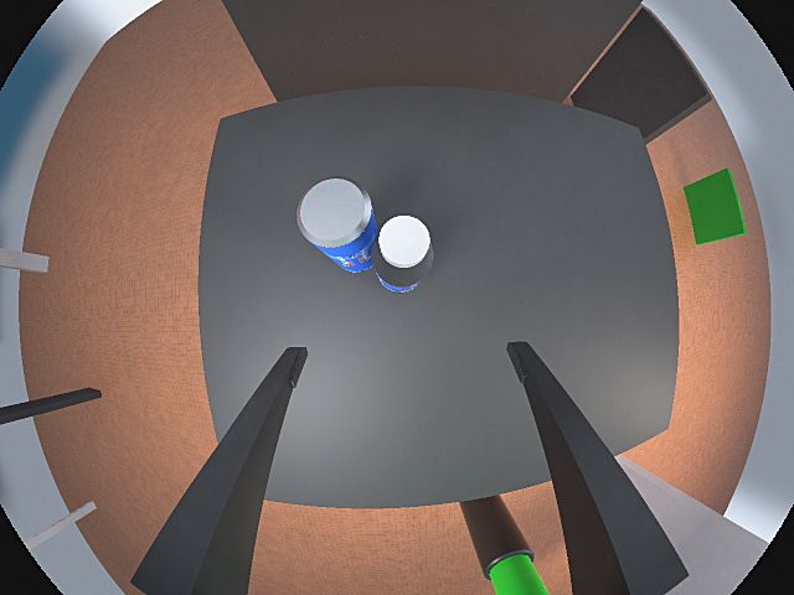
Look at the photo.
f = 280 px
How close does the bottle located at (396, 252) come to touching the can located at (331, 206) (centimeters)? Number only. 0.5
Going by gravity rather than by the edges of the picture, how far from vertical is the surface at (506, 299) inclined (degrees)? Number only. 90
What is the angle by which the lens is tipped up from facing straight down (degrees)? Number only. 2
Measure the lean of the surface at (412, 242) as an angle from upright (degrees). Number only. 90
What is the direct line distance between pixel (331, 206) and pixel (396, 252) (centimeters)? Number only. 5.8
